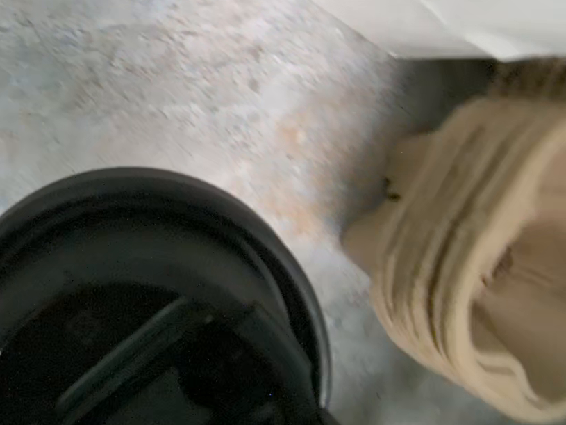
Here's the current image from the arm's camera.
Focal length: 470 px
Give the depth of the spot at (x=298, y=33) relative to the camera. approximately 217 millimetres
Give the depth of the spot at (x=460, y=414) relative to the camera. approximately 336 millimetres
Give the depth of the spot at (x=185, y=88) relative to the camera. approximately 191 millimetres
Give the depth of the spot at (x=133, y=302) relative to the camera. approximately 83 millimetres
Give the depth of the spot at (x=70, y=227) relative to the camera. approximately 86 millimetres
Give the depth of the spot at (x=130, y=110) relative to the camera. approximately 179 millimetres
